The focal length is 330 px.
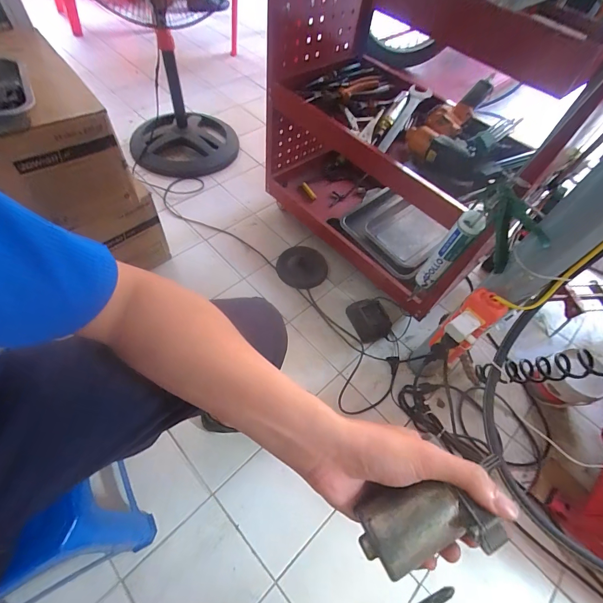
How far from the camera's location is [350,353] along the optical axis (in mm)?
894

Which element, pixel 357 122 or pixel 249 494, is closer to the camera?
pixel 249 494

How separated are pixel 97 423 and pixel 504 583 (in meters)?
0.80

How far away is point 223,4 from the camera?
1.46m

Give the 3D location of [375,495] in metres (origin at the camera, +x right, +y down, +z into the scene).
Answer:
(0.055, 0.144, 0.245)

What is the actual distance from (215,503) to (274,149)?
3.060 ft

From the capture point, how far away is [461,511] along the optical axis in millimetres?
230

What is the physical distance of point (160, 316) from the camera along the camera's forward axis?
291 millimetres

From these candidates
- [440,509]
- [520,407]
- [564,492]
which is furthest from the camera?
[520,407]

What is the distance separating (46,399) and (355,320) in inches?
27.61

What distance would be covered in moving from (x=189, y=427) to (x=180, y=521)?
0.18 metres

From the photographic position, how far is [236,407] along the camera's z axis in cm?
27.1

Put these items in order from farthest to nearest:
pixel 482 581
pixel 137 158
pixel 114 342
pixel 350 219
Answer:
pixel 137 158 → pixel 350 219 → pixel 482 581 → pixel 114 342

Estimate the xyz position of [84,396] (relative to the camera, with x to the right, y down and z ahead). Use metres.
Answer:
(-0.230, 0.101, 0.351)

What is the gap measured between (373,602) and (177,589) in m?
0.36

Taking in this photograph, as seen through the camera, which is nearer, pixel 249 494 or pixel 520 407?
pixel 249 494

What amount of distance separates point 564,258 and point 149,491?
0.85 metres

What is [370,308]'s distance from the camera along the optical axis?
0.90 metres

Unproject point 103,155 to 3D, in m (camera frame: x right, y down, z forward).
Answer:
(-0.376, -0.276, 0.626)

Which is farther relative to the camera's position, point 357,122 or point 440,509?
point 357,122

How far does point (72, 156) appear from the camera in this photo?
0.59m

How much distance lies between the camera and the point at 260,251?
3.339 ft

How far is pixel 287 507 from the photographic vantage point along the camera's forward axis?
2.239 ft
